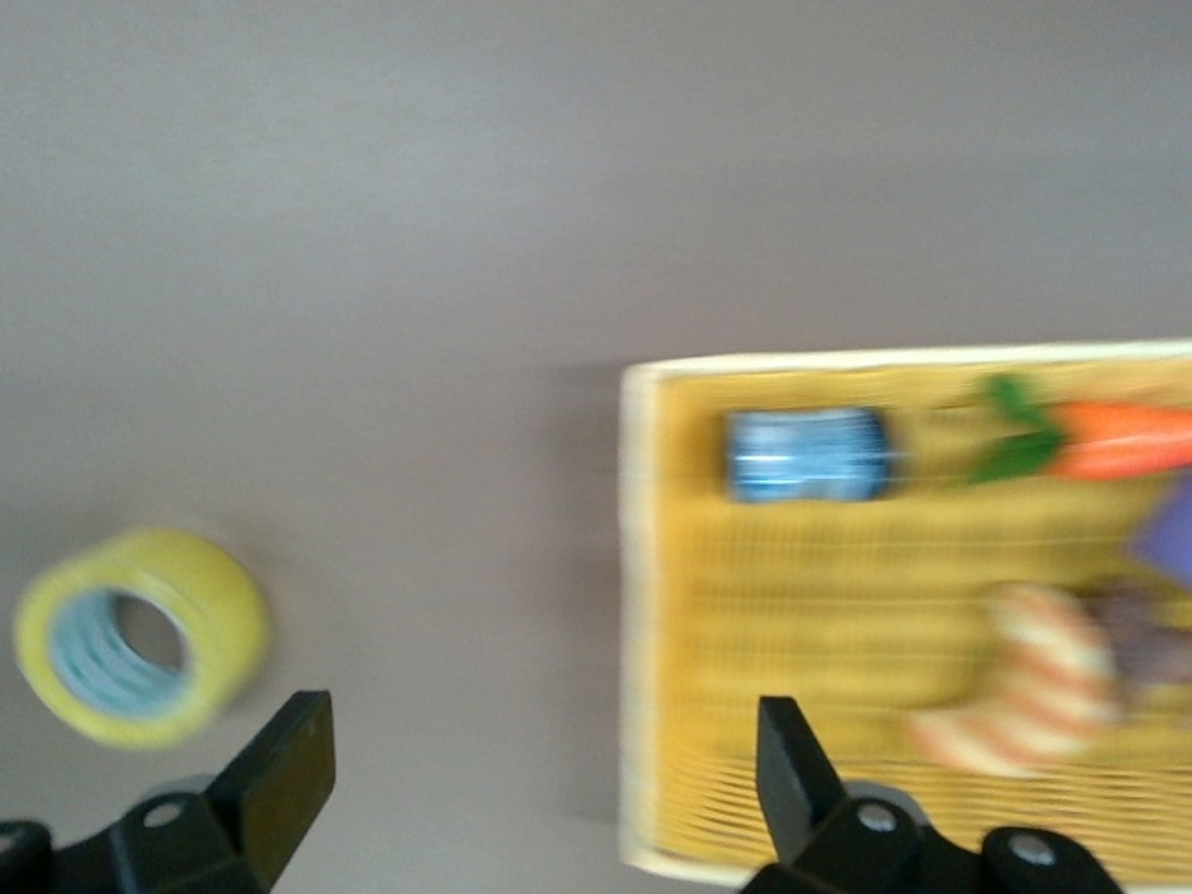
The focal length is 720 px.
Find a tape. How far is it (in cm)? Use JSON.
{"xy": [121, 699], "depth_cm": 41.6}
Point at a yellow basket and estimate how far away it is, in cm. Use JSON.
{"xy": [842, 606], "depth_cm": 41.3}
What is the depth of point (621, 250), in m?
0.38
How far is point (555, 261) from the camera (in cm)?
38.1
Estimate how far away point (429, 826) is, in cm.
46.1
